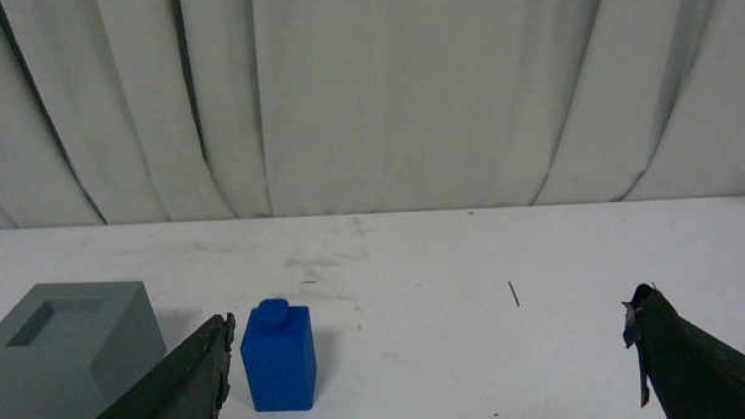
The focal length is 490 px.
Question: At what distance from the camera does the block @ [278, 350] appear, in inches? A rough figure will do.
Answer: Somewhere near 14in.

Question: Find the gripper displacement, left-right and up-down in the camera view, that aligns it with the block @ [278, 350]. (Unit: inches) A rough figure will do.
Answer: Jog 3in to the left and 7in down.

